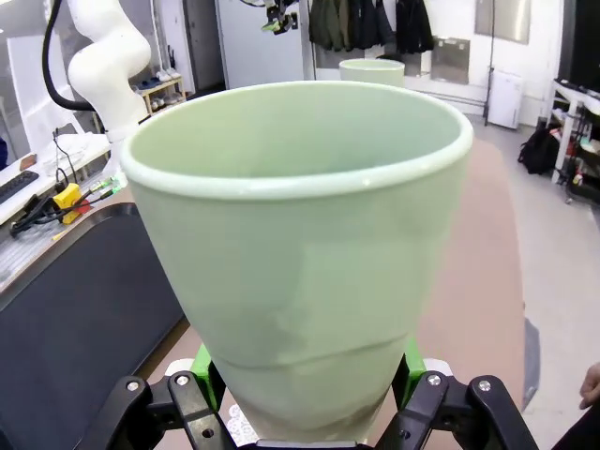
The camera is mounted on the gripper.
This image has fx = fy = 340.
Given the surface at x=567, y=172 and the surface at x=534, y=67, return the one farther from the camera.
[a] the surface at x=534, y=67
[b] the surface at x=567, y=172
a
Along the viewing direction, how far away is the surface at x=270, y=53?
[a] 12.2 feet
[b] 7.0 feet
a
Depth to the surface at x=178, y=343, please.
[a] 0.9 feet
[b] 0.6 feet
a
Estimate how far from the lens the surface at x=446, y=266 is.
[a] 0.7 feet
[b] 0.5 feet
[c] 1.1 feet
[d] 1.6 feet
c
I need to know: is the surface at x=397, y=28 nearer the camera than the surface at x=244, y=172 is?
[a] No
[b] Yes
a
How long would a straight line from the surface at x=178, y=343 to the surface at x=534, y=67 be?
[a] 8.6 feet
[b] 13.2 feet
b
